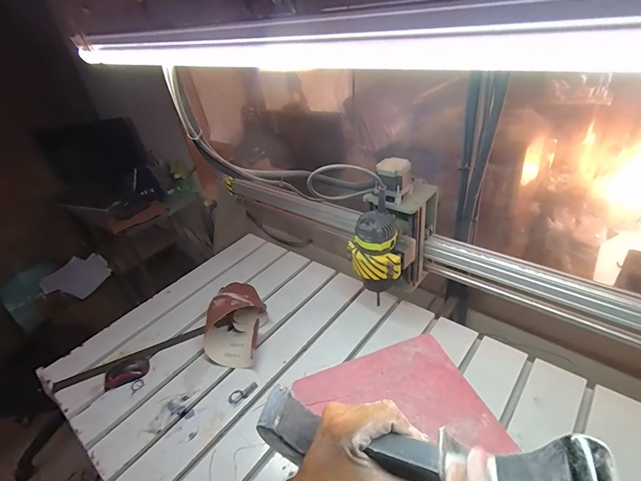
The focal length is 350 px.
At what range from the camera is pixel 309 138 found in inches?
68.55

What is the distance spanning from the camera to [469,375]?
2.361 feet

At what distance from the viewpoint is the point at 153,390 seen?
785 millimetres

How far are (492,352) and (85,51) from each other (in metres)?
0.912

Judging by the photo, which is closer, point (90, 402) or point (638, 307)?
point (638, 307)

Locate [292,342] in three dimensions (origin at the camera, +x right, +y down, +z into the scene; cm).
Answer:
(-6.8, 24.7, 84.3)

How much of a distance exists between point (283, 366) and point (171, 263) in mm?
1351

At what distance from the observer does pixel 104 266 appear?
73.73 inches

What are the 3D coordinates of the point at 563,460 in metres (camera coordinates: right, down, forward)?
(0.144, 0.130, 0.206)

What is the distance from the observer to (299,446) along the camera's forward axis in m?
0.331

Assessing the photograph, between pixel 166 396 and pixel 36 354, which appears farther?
pixel 36 354

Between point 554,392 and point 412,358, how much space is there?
0.268 meters

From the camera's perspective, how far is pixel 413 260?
72.6 centimetres

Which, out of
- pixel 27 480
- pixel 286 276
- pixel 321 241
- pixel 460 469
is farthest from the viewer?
pixel 27 480

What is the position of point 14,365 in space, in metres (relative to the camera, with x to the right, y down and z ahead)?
(-1.306, 0.534, 1.485)

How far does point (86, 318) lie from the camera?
1.794 metres

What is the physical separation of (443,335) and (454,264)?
185mm

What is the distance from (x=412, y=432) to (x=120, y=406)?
0.730 meters

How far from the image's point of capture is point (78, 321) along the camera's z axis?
1774mm

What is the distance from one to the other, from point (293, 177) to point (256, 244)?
500 millimetres

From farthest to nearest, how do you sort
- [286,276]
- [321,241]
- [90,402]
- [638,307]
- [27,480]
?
1. [27,480]
2. [321,241]
3. [286,276]
4. [90,402]
5. [638,307]

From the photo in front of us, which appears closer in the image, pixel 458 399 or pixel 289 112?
pixel 458 399

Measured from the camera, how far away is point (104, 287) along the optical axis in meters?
1.838
